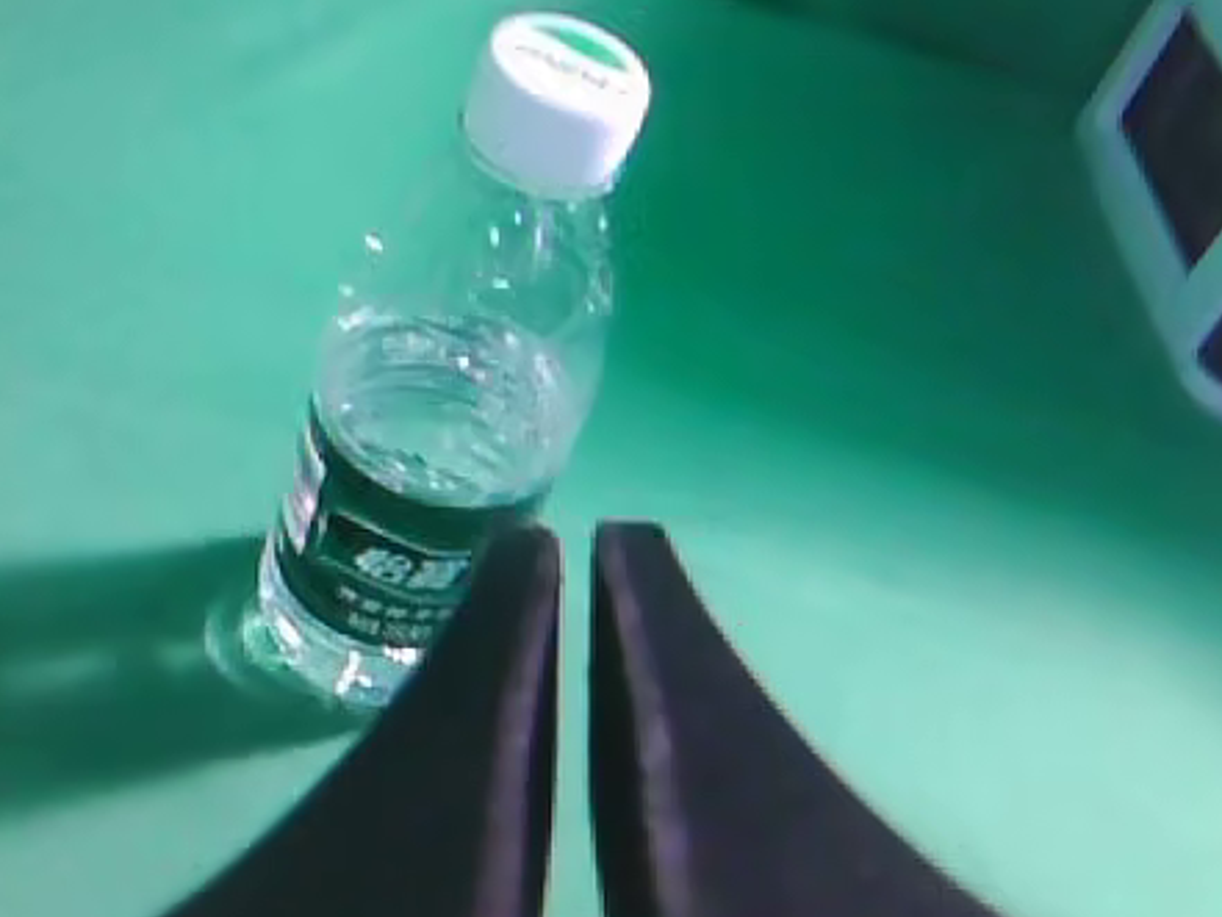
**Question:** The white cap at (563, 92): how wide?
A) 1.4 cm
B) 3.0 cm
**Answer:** B)

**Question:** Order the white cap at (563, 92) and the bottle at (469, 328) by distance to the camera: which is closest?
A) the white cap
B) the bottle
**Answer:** A)

